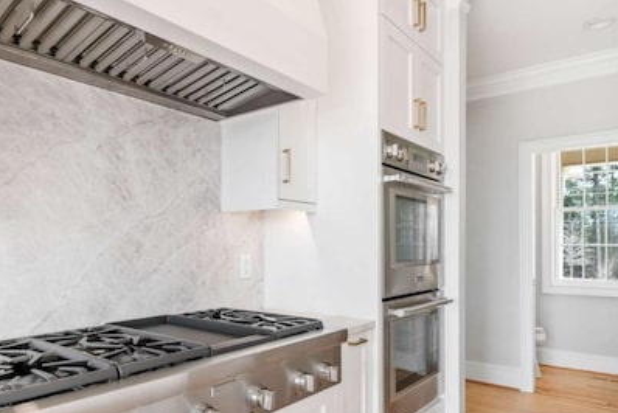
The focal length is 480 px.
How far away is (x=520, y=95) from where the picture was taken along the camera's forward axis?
4.45 meters

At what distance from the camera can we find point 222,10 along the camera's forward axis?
4.63 feet

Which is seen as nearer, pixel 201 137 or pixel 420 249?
pixel 201 137

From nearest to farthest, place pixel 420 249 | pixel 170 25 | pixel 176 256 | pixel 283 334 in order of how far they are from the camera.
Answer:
pixel 170 25
pixel 283 334
pixel 176 256
pixel 420 249

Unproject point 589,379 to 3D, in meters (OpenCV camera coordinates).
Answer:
(2.62, 1.64, 4.59)

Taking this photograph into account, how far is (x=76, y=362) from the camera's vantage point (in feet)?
3.57

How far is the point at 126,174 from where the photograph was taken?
176 cm

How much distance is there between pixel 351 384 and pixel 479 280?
2976mm

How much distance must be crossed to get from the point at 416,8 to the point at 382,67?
56 cm

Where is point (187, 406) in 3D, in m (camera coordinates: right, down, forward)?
(-0.31, 0.51, 1.16)

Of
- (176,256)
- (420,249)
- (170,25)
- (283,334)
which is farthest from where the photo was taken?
(420,249)

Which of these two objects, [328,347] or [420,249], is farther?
[420,249]

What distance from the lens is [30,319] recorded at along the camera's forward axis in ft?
4.68

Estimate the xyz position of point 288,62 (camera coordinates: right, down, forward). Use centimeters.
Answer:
(-8, -48, 165)

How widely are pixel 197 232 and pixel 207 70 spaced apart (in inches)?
27.4

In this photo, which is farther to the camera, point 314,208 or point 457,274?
point 457,274

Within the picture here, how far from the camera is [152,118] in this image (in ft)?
6.17

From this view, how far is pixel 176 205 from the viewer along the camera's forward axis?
1948 millimetres

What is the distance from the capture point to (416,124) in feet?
8.16

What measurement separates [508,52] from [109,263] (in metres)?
3.56

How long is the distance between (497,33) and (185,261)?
2931 mm

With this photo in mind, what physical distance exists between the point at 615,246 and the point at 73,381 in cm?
532

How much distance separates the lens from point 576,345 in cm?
501
